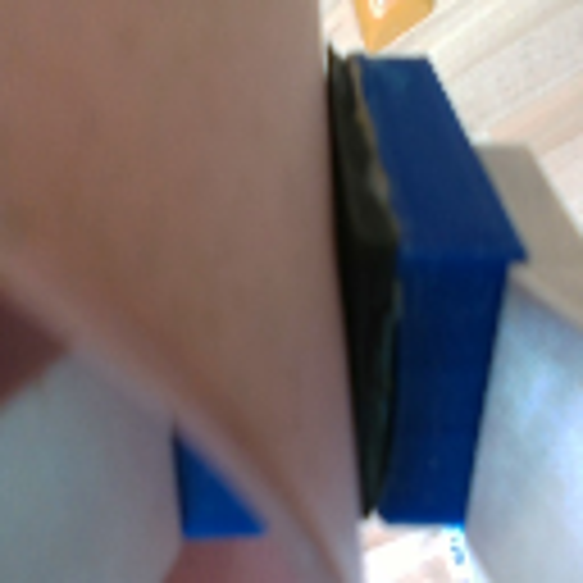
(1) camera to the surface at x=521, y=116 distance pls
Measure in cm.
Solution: roughly 41.7 centimeters
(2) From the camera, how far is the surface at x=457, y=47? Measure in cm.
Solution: roughly 39.8 centimeters
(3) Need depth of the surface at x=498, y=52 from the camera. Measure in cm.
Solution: roughly 39.9 centimeters
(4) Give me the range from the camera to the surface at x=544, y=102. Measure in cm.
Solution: roughly 41.2 centimeters
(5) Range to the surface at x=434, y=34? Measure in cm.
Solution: roughly 39.5 centimeters
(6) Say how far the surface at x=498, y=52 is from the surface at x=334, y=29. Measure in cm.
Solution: roughly 11.6 centimeters
